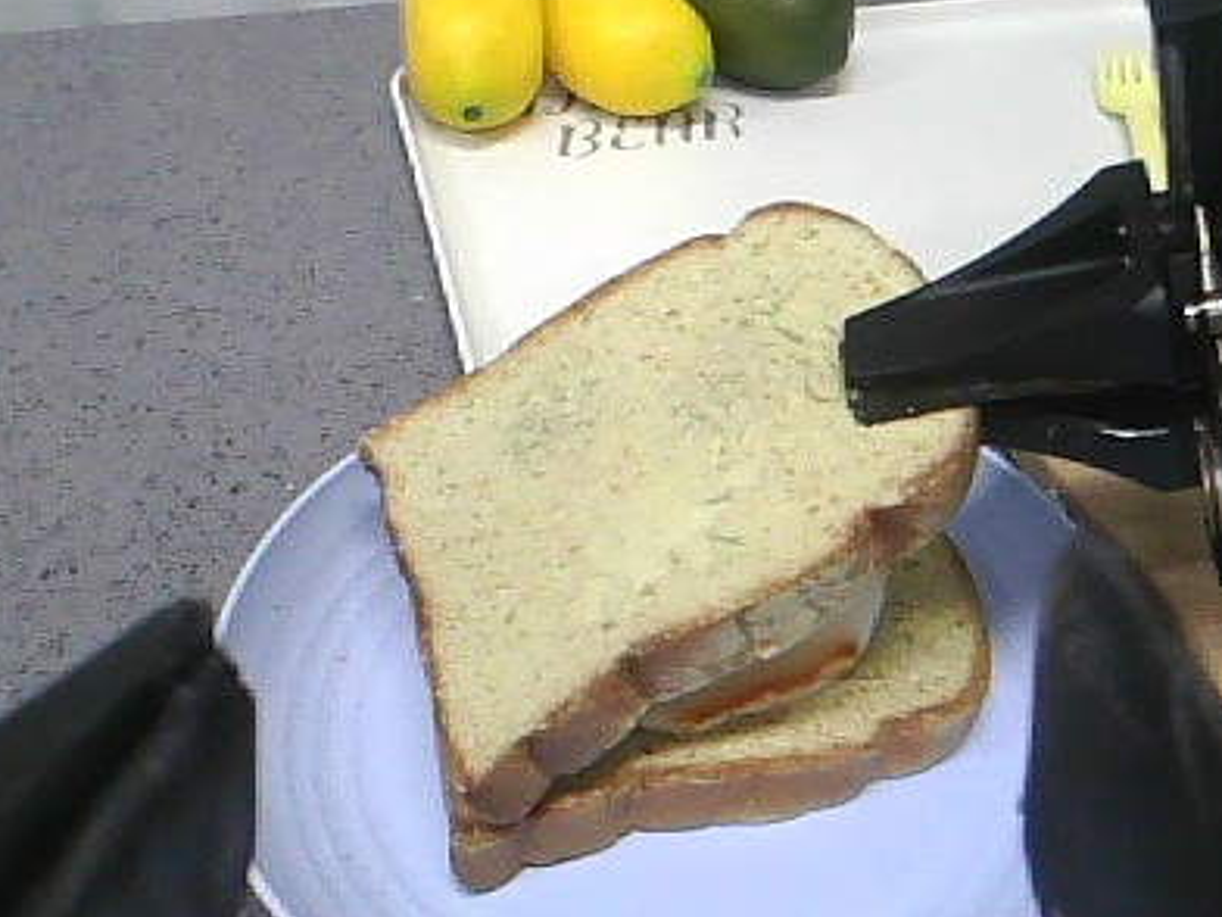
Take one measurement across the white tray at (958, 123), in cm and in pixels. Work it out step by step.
Real span ≈ 28.9 cm
Edge pixels: (429, 219), (1118, 123)
Apparent span = √((1118 − 429)² + (219 − 123)²) = 696 px
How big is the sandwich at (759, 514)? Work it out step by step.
Real span ≈ 13.3 cm
Edge pixels: (413, 597), (974, 464)
Apparent span = √((974 − 413)² + (597 − 464)²) = 577 px
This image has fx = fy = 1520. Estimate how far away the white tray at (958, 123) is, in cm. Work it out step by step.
Depth = focal length × real span ÷ apparent span = 1520 × 28.9 ÷ 696 = 63.1 cm
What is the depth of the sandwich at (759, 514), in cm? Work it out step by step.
Depth = focal length × real span ÷ apparent span = 1520 × 13.3 ÷ 577 = 35.0 cm
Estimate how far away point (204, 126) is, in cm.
63.0
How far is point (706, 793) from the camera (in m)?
0.348
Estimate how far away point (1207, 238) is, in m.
0.297
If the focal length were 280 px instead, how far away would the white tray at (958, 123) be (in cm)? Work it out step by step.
Depth = focal length × real span ÷ apparent span = 280 × 28.9 ÷ 696 = 11.6 cm
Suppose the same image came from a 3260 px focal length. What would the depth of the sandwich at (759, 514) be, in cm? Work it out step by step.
Depth = focal length × real span ÷ apparent span = 3260 × 13.3 ÷ 577 = 75.1 cm
